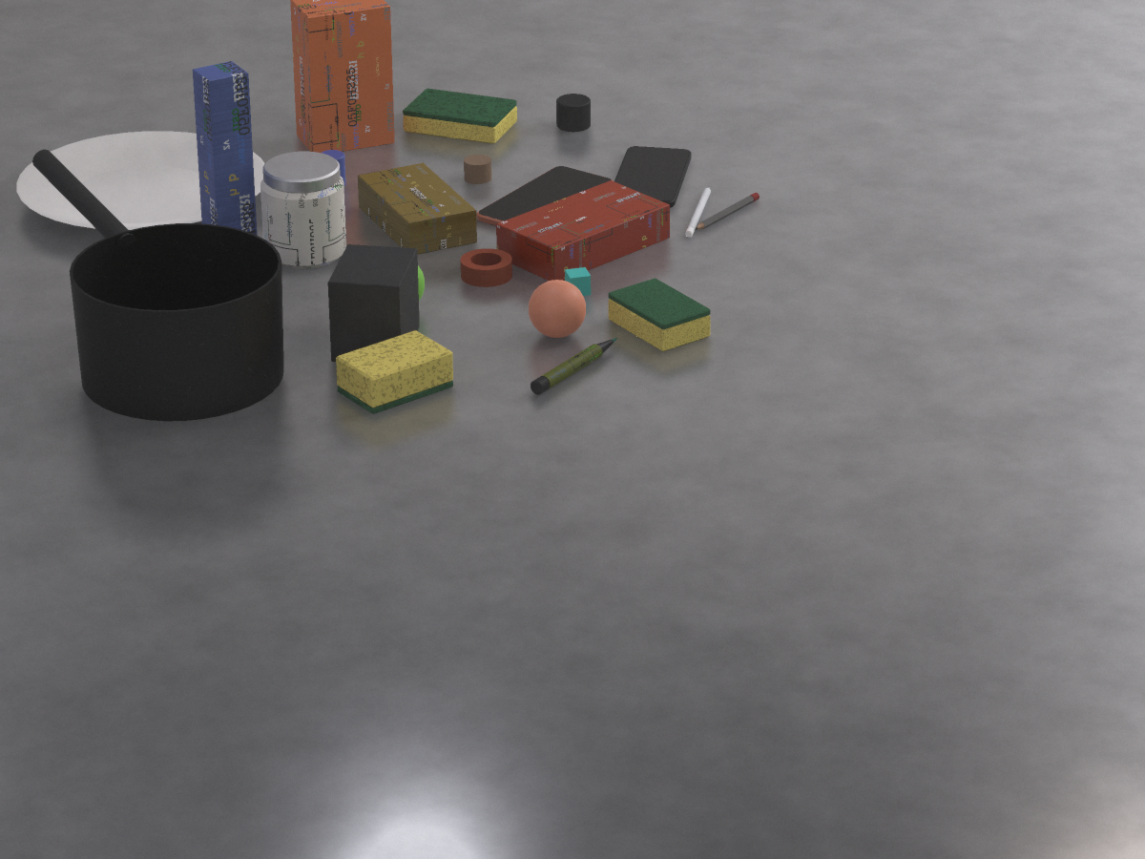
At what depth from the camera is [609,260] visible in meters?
3.44

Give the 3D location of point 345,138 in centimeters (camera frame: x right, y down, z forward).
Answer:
(-25.1, -32.2, 370.5)

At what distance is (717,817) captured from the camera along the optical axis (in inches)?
100.35

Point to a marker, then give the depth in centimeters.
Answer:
[570, 366], 320.6 centimeters

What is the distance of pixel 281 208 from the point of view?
340.4cm

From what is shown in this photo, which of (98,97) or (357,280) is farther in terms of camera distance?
(98,97)

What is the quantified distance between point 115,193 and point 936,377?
950 millimetres

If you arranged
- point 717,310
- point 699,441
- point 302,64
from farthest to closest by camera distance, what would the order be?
point 302,64 > point 717,310 > point 699,441

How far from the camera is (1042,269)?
3425 millimetres

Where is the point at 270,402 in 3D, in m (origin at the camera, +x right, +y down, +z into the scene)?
(-0.286, -0.026, 3.170)

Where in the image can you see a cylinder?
(477, 169)

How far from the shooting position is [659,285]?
10.906 ft

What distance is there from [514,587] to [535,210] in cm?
70.9

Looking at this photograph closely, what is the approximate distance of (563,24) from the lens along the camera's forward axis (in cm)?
406.0

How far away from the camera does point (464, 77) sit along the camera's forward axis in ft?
12.81

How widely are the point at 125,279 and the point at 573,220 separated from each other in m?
0.48

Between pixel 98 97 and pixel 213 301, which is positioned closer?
pixel 213 301

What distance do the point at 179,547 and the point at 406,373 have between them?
334 mm

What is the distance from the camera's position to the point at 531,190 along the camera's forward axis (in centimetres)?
359.2
